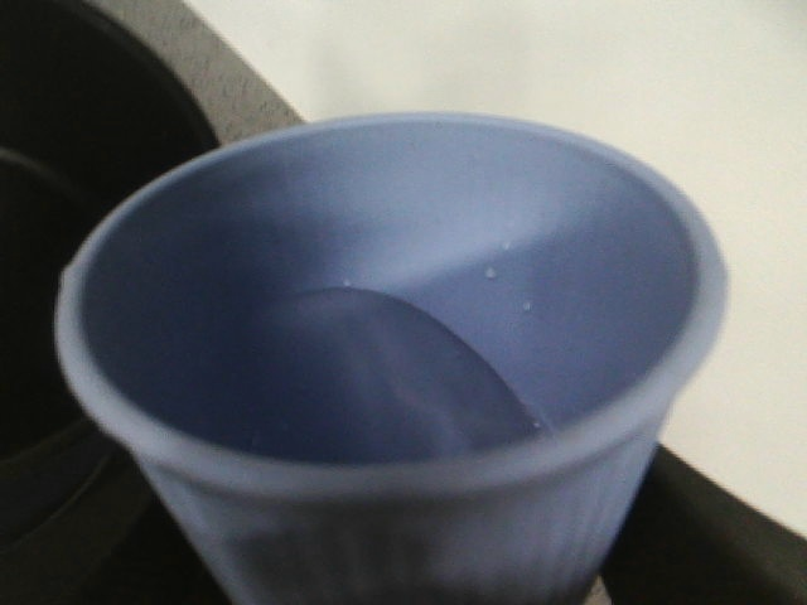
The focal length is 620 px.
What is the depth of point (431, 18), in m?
0.348
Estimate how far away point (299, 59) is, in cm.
40.9
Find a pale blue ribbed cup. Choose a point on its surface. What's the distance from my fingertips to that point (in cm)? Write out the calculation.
Where the fingertips would meet: pixel (411, 457), depth ≈ 11.7 cm
Pale blue ribbed cup: pixel (416, 207), depth ≈ 13.6 cm
Ahead = object depth - fingertip depth = 13.6 - 11.7 = 1.9 cm
Right of the fingertips ≈ 0.1 cm
Down from the fingertips ≈ -5.0 cm
Total distance = √(ahead² + right² + down²) = √(1.9² + 0.1² + (-5.0)²) = 5.3 cm
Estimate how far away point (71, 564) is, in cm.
6.8
